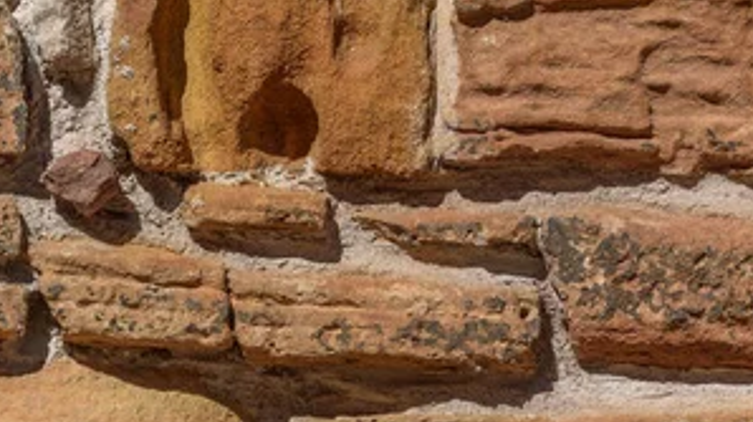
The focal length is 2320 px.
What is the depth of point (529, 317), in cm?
174.8
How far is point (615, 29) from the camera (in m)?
1.74
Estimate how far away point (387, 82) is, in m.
1.76
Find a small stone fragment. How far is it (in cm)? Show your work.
Position in the image: (135, 296)
Endpoints: (34, 269), (231, 322)
Apparent size = sqrt((231 - 34)**2 + (322 - 269)**2) = 204 px
Physical size ~ 15.7 cm
Depth = focal length * physical size / apparent size = 2320 * 15.7 / 204 = 178.5 cm
